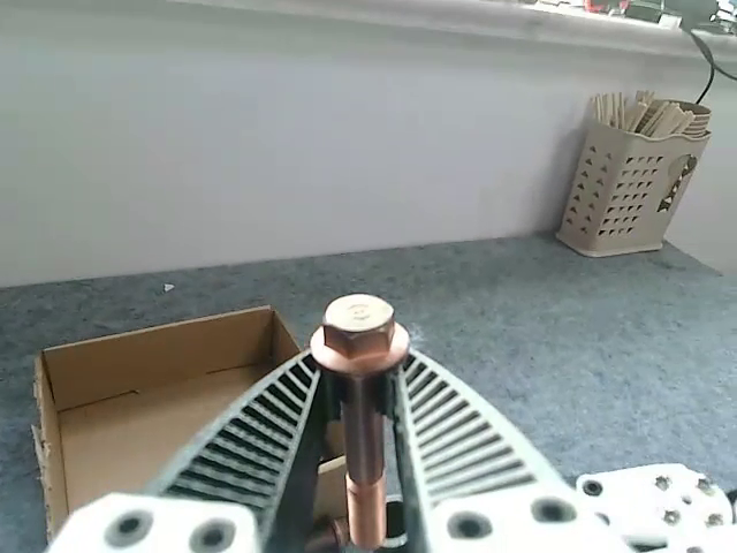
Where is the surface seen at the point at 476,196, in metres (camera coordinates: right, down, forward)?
(0.128, -0.095, 0.621)

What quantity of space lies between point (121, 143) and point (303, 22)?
0.182 metres

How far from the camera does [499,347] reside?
1.548 ft

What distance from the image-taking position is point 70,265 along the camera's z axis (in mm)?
468

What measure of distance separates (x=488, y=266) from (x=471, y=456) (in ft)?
1.745

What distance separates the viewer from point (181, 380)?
38.2 centimetres

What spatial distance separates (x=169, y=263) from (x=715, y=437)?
1.625 ft

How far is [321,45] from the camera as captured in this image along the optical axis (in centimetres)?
45.5

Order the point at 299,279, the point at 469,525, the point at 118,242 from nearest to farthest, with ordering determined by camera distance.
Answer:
the point at 469,525
the point at 118,242
the point at 299,279

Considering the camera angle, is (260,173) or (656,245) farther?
(656,245)

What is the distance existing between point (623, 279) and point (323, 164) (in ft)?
1.249

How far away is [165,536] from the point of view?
71 mm

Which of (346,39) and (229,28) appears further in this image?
(346,39)

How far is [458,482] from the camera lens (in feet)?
0.276

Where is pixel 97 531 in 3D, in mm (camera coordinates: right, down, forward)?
(-37, 35, 71)

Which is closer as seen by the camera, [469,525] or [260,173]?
[469,525]

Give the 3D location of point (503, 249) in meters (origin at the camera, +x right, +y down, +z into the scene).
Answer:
(0.169, -0.033, 0.649)

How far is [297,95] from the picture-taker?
47.1 cm

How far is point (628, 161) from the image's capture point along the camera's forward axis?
577 mm

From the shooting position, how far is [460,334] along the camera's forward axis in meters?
0.482

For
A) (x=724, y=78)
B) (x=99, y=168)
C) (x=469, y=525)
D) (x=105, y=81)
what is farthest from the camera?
(x=724, y=78)

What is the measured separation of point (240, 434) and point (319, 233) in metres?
0.470

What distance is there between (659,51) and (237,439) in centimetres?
64.0
